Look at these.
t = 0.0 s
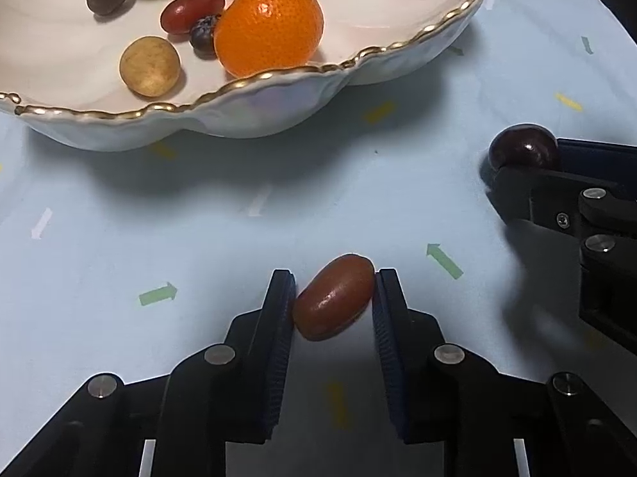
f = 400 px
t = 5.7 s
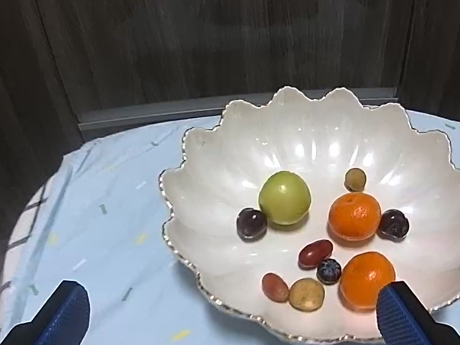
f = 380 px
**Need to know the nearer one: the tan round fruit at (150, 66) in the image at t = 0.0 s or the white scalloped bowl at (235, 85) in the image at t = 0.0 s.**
The white scalloped bowl

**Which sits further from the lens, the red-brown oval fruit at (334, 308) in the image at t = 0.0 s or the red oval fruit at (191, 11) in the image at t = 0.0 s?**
The red oval fruit

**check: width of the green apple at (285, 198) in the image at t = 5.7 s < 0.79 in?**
No

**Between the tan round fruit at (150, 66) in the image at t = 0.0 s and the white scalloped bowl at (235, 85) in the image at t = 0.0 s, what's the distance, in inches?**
3 in

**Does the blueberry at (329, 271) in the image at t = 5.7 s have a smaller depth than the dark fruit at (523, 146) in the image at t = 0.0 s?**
No

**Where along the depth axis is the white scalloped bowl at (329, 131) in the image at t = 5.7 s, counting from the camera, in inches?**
16 in

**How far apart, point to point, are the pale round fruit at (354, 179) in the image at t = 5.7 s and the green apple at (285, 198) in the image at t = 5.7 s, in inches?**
4 in

